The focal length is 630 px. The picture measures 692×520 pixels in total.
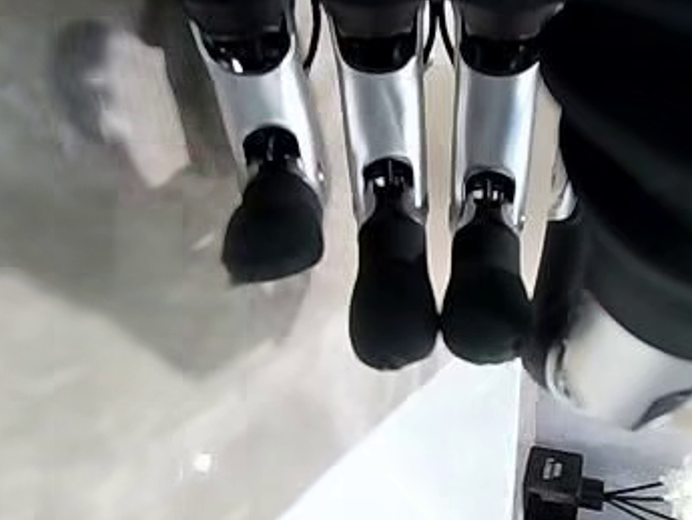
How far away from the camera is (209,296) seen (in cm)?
16.9

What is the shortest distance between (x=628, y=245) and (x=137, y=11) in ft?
0.305

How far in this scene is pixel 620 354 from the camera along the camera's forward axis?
83mm

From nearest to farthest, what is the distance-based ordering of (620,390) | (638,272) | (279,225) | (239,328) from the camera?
1. (638,272)
2. (620,390)
3. (279,225)
4. (239,328)

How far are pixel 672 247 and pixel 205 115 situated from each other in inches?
4.12

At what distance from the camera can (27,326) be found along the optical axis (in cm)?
11.9

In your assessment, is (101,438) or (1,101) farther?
(101,438)

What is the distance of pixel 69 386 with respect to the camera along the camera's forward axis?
13.4 cm

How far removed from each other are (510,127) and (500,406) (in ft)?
1.012

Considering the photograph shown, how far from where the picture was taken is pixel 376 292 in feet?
0.401

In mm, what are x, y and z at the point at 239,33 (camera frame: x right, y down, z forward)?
(-15, -34, 100)

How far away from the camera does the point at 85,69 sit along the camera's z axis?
11.3cm

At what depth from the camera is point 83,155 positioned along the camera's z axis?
11.8cm

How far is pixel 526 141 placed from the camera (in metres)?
0.128

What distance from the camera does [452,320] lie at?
11.8cm

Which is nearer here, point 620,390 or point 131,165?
point 620,390

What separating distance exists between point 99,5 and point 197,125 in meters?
0.033

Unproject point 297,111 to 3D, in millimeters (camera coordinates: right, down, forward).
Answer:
(-8, -27, 120)

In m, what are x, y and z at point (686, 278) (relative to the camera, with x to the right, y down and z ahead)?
(0.037, 0.002, 0.063)

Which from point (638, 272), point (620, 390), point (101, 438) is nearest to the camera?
point (638, 272)

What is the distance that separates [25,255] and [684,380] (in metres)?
0.106

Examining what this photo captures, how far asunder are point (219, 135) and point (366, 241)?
0.041 m

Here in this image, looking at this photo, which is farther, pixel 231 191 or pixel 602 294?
pixel 231 191
